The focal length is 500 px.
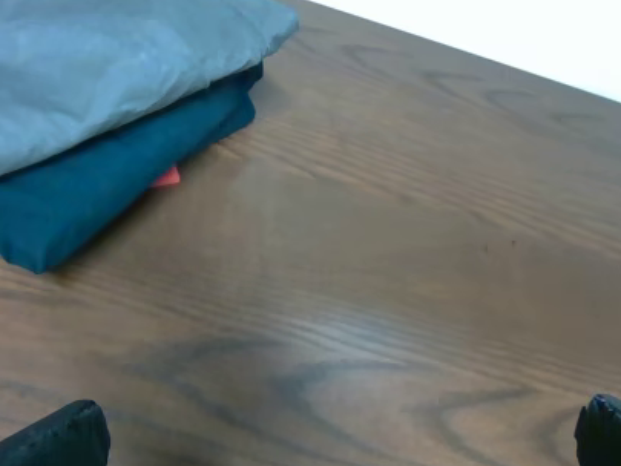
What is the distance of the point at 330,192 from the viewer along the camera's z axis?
19.12 inches

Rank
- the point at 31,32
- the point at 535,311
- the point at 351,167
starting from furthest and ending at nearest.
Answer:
the point at 351,167 > the point at 535,311 > the point at 31,32

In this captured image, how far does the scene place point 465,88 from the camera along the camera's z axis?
665mm

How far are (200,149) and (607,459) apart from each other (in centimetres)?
44.2

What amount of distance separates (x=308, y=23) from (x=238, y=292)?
1.389 feet

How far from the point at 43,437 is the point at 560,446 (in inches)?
15.86

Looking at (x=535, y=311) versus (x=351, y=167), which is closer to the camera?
(x=535, y=311)

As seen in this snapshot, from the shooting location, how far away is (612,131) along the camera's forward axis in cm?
69.5

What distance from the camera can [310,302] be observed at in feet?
1.32

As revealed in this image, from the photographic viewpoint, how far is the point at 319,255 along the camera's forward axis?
0.43m

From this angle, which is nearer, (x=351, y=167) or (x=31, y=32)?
(x=31, y=32)

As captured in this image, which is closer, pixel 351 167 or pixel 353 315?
pixel 353 315

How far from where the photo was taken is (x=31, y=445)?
76 millimetres

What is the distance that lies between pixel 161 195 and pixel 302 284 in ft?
0.47

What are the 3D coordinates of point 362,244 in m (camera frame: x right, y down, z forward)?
(0.048, 0.011, 0.454)

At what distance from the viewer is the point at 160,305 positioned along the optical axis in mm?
372

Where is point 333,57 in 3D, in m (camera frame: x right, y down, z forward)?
(0.030, -0.220, 0.630)

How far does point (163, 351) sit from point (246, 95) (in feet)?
0.85

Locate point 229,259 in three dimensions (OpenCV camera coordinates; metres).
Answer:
(-0.065, 0.022, 0.411)

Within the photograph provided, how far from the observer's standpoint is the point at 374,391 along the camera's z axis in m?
0.37

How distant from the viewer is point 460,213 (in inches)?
20.14

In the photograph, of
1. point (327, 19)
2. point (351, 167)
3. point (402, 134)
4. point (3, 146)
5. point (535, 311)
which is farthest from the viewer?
point (327, 19)

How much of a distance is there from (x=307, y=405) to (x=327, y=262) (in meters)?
0.13
